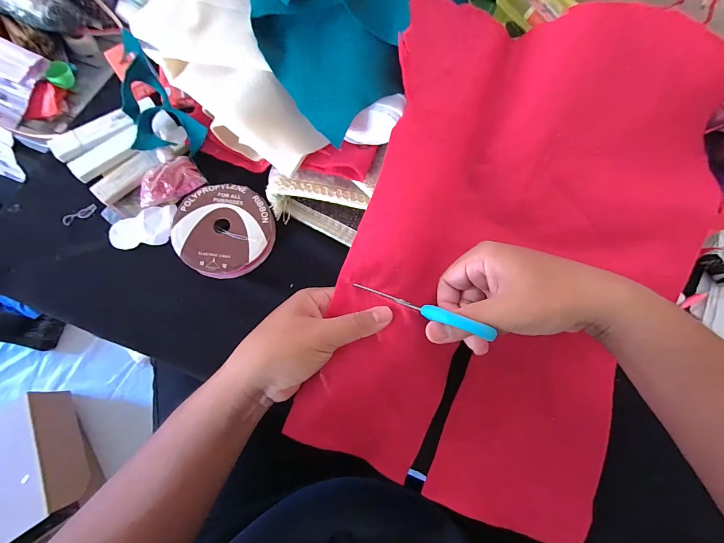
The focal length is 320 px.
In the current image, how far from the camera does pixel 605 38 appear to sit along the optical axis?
29.2 cm

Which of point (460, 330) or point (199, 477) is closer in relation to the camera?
point (460, 330)

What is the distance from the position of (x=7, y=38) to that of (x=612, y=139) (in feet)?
3.120

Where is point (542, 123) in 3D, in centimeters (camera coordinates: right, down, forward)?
(17.6, -14.5, 31.3)

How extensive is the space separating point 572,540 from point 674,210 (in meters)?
0.312

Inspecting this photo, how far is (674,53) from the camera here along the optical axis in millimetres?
296

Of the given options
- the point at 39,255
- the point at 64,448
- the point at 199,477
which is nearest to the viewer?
the point at 199,477

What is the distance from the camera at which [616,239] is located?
1.008ft

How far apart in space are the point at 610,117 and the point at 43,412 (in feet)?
3.455

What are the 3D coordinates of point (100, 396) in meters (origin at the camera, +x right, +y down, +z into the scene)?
(-0.620, 0.296, 0.758)

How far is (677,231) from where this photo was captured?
0.297m

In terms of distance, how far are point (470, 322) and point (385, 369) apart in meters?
0.091

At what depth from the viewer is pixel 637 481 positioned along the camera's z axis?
1.413ft

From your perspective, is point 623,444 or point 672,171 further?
point 623,444

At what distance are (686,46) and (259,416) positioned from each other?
0.505m

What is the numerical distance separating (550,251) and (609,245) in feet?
0.178

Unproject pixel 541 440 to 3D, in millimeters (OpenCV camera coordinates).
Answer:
(175, 165, 312)

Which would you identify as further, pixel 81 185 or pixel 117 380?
pixel 117 380

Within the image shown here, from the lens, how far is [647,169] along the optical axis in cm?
31.5

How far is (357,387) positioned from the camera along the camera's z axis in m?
0.278

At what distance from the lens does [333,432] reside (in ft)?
0.913

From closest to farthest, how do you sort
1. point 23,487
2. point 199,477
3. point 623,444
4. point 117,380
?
point 199,477, point 623,444, point 23,487, point 117,380

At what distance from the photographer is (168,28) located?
32.2 cm
